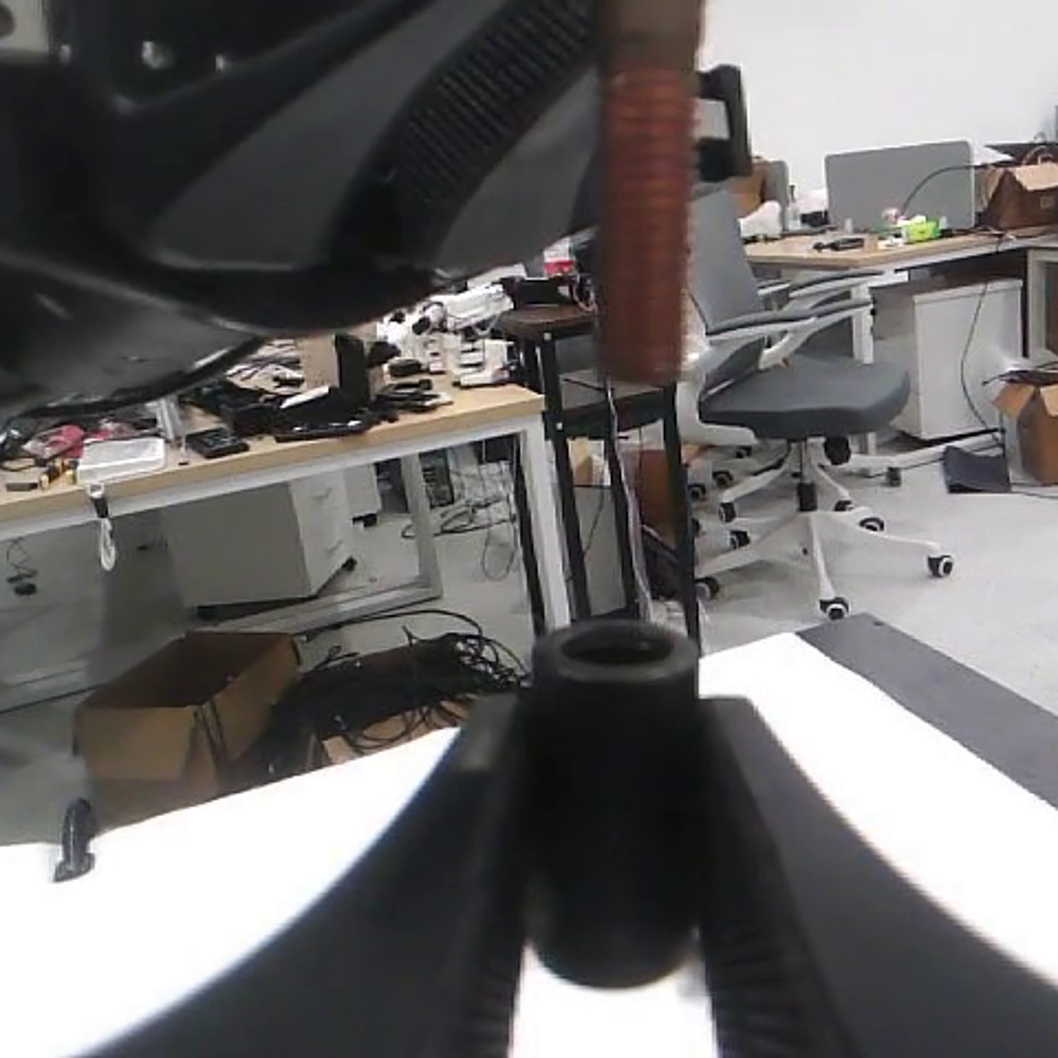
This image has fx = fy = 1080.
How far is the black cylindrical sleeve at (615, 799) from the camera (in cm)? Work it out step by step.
True size ≈ 3.6 cm
Endpoints: (611, 620), (620, 988)
Apparent size = √((620 − 611)² + (988 − 620)²) = 368 px
Depth = focal length × true size / apparent size = 1080 × 3.6 / 368 = 10.6 cm
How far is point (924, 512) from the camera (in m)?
3.199
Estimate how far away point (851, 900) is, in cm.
7.8
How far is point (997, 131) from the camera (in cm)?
454.9
